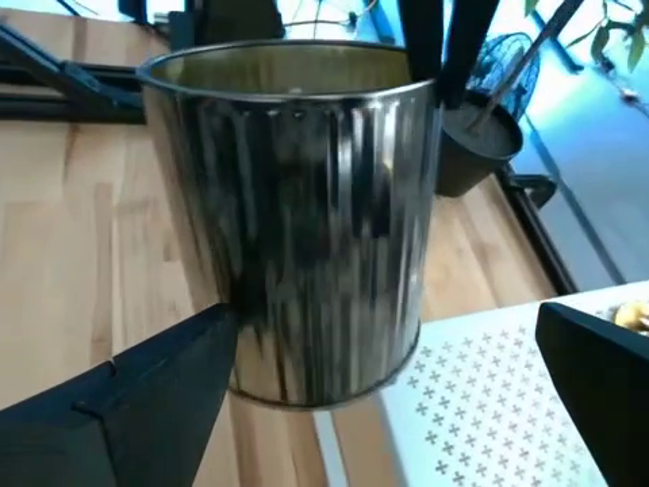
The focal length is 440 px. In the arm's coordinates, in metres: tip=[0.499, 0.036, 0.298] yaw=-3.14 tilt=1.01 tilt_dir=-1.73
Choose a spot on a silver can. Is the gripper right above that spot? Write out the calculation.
Silver can: at (294, 122)
Where the gripper would land: (384, 334)
Gap right in the image ≈ -0.032 m
Gap up in the image ≈ 0.019 m
Image right, in the arm's axes = (cos(yaw), sin(yaw)) = (cos(-3.14), sin(-3.14)) = (-1.000, -0.002)
Image up, in the arm's axes = (-sin(yaw), cos(yaw)) = (0.002, -1.000)
Move = gap right · image right + gap up · image up = -0.032 · (-1.000, -0.002) + 0.019 · (0.002, -1.000) = (0.032, -0.019) m
Goal = tip + move = (0.499, 0.036) + (0.032, -0.019) = (0.531, 0.017) m
Distance to move = √(0.032² + (-0.019)²) = 0.037 m
Lined up (within 0.02 m)? 0.037 ≥ 0.02, so no
